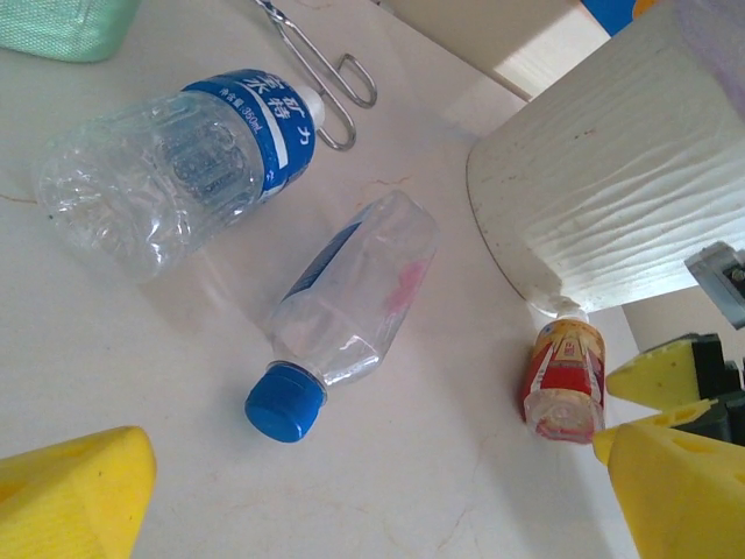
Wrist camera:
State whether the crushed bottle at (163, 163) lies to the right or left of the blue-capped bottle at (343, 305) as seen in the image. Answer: Left
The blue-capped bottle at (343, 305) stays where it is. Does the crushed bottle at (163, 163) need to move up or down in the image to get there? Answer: Down
